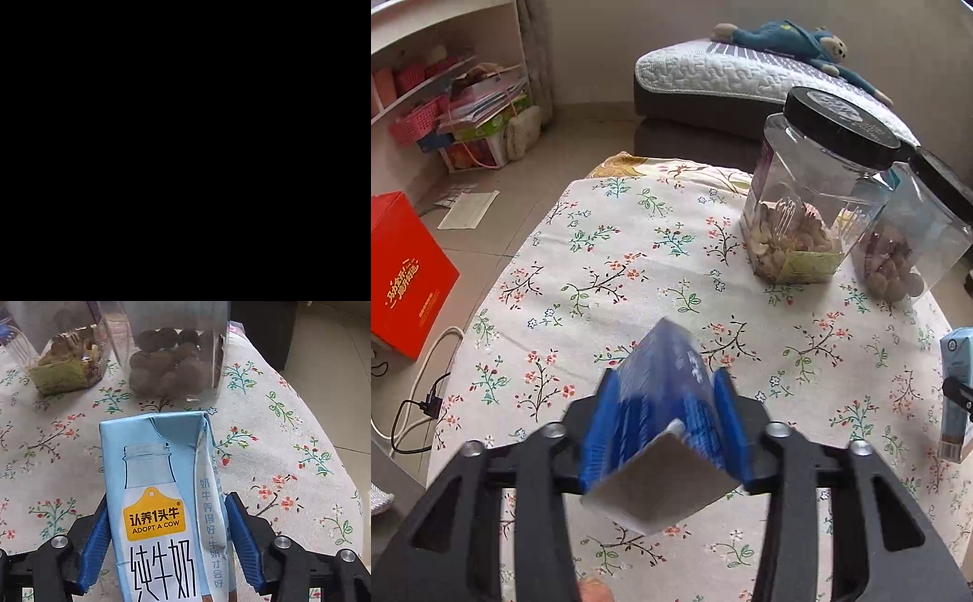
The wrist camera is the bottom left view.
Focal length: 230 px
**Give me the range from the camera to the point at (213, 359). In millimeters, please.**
195 mm.

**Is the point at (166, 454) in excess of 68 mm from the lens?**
Yes.

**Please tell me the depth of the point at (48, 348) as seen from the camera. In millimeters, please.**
196 mm.

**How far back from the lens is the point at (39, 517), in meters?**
0.179 m.

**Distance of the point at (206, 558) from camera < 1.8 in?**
No.

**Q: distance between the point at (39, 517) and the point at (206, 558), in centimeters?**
16.9 cm.

